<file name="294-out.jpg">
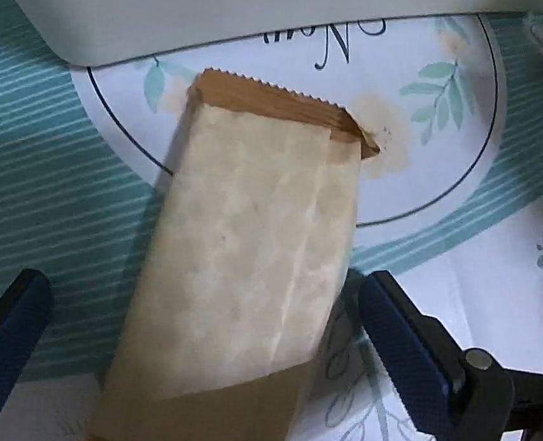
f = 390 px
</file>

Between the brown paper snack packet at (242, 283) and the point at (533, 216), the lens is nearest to the brown paper snack packet at (242, 283).
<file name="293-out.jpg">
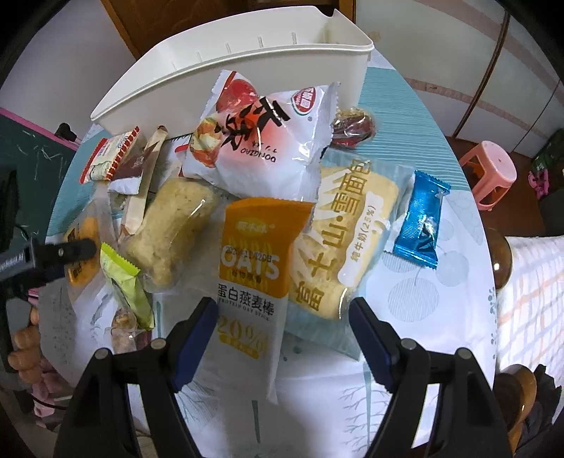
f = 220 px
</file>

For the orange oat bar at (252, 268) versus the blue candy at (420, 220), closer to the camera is the orange oat bar.
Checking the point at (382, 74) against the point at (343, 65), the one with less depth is the point at (343, 65).
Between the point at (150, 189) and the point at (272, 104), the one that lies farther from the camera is the point at (150, 189).
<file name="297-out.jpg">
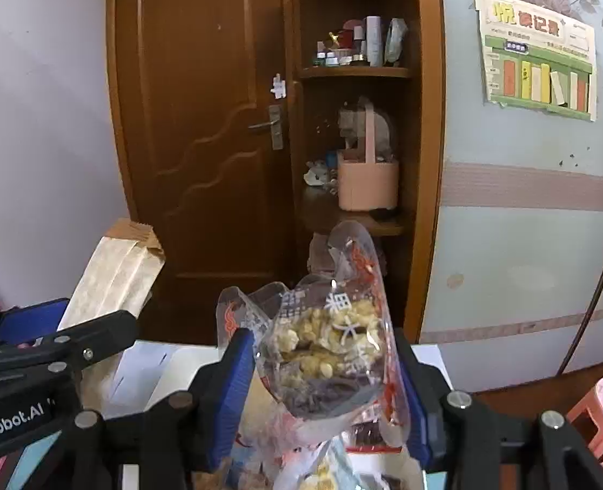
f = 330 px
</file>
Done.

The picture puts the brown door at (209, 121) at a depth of 135.2cm.
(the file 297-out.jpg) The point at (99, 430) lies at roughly 6.1cm from the camera.
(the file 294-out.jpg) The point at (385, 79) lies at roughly 14.6cm from the camera.
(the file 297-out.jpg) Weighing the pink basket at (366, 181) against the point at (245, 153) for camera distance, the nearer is the pink basket at (366, 181).
